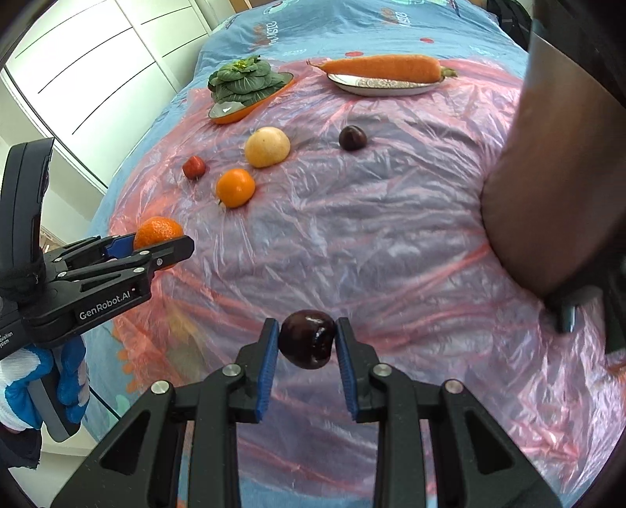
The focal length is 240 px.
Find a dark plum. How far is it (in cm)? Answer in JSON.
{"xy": [307, 339], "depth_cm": 10.4}
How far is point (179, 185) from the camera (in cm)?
29.3
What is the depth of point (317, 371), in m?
0.146
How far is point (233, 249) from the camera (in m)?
0.210
